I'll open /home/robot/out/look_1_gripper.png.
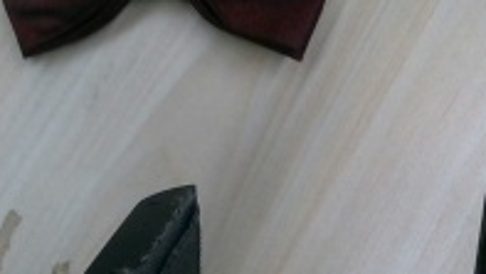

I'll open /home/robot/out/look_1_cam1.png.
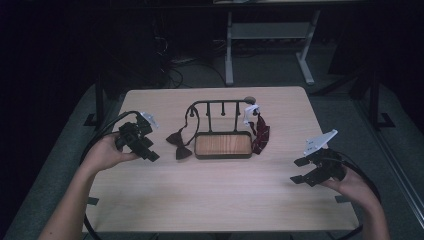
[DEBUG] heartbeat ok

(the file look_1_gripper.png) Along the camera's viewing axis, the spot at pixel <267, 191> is 20.9 cm out.
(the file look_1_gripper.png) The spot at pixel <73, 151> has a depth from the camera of 21.3 cm.
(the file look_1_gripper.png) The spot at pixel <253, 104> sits 21.3 cm from the camera.
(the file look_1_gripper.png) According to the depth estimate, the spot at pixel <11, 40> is 21.8 cm from the camera.
